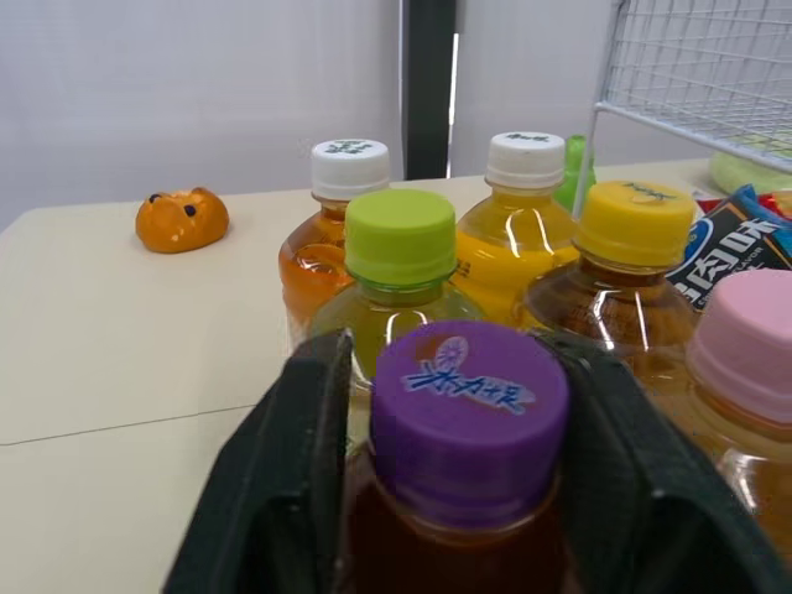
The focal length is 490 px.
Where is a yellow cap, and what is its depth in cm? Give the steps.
Position in the image: (634, 222)
Opposite edges: (585, 209), (686, 236)
Apparent size = √((686 - 585)² + (236 - 209)²) = 105 px
True size ≈ 2.5 cm
Depth = focal length × true size / apparent size = 490 × 2.5 / 105 = 11.7 cm
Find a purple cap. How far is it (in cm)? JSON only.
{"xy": [472, 399], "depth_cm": 7.2}
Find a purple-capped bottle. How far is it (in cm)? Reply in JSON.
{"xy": [452, 485], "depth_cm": 6.7}
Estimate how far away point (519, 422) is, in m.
0.067
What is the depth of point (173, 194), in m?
0.462
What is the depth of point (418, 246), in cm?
11.4
